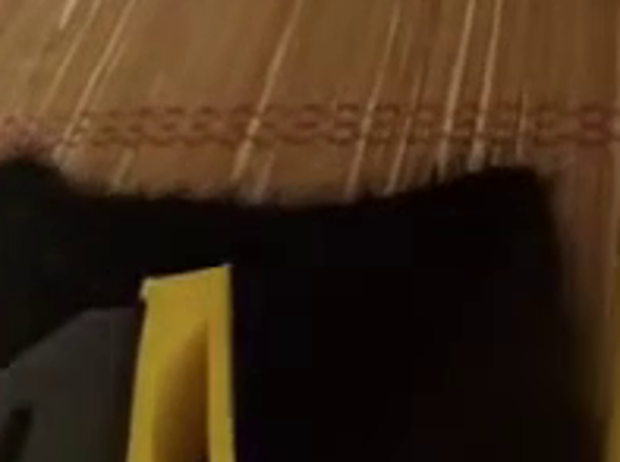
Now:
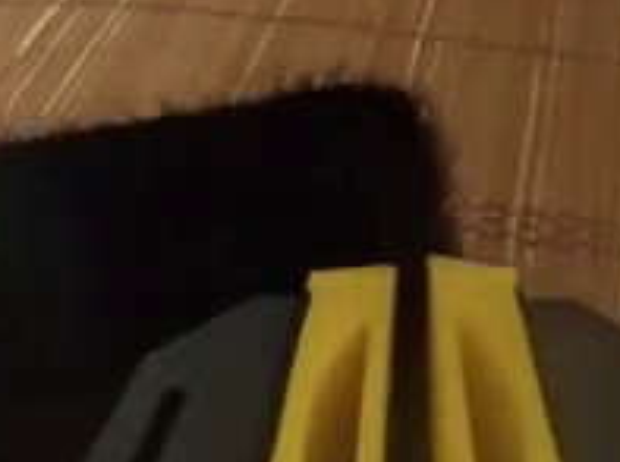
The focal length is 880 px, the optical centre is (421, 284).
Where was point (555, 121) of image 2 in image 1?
out of view
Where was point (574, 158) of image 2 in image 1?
out of view
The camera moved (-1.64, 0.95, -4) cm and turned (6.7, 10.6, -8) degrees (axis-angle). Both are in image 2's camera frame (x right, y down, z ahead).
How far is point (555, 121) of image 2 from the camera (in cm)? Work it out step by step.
In image 1: out of view, so can't triangulate
Depth by eye ≈ 31.7 cm
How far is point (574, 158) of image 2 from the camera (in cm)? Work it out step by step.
In image 1: out of view, so can't triangulate
Depth by eye ≈ 30.4 cm
